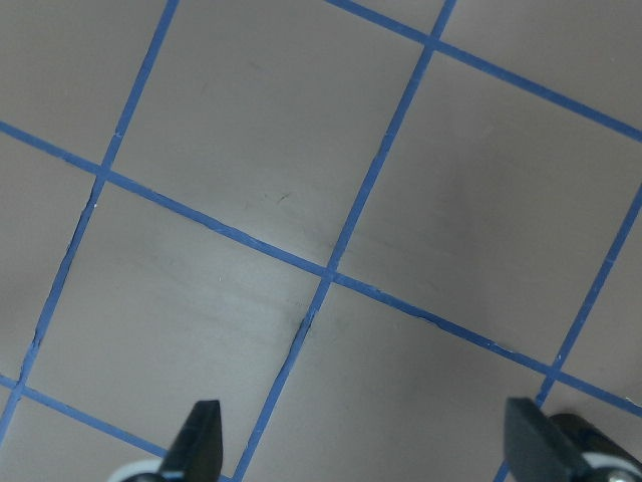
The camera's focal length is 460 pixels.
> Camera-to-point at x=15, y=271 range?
464 millimeters.
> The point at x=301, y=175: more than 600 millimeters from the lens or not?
No.
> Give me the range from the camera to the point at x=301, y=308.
458 millimeters.
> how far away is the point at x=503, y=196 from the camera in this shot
445 millimeters.
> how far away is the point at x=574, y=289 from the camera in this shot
449 millimeters.
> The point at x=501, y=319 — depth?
453 millimeters.
